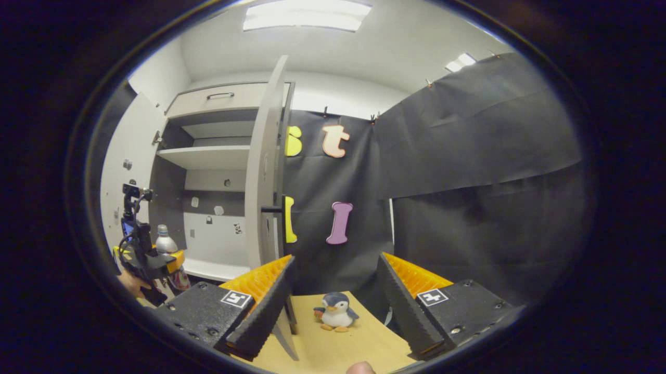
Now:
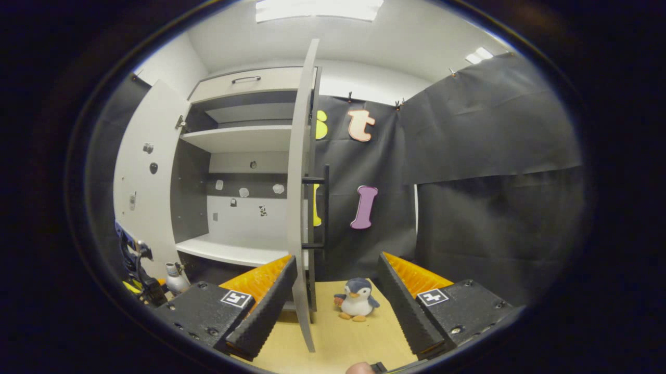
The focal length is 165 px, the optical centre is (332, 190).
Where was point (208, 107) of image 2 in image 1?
[184, 123]
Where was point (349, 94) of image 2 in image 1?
[325, 109]
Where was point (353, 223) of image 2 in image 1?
[328, 239]
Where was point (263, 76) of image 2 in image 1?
[236, 92]
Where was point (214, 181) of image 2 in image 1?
[189, 198]
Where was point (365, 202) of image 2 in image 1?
[340, 218]
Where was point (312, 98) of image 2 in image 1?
[283, 112]
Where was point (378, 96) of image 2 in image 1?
[354, 110]
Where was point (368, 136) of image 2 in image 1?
[342, 152]
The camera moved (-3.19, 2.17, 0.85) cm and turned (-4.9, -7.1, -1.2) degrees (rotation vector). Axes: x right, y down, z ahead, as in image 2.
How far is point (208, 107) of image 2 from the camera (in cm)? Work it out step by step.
Match in image 1: (184, 123)
Lens distortion: too large to triangulate
Depth by eye ≈ 40.9 cm
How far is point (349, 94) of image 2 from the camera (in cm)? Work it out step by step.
Match in image 1: (325, 109)
Lens distortion: too large to triangulate
Depth by eye ≈ 97.4 cm
